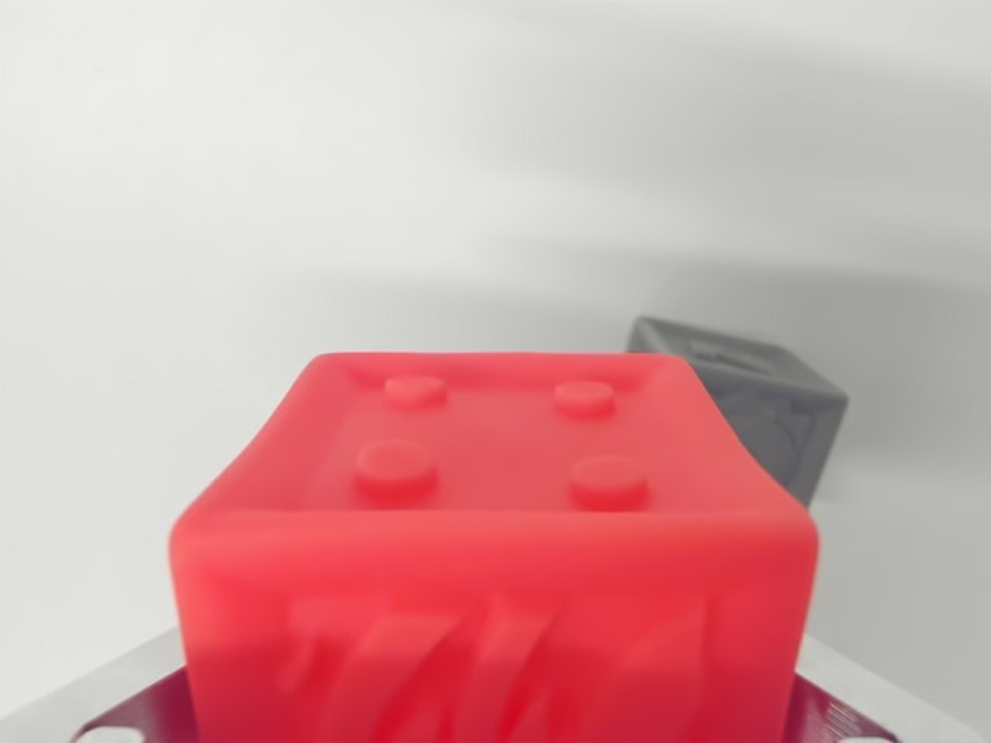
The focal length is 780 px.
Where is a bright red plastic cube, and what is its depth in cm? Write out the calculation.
Pixel: (459, 548)
Opposite edges: (172, 548), (815, 548)
Span in pixels = 815 - 172 = 643 px
Physical span: about 5.6 cm
Depth = focal length * physical span / span in pixels = 780 * 5.6 / 643 = 6.8 cm
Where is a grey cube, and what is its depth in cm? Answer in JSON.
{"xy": [779, 406], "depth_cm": 23.1}
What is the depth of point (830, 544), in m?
0.303
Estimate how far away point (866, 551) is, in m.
0.303
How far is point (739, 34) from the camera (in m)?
0.250
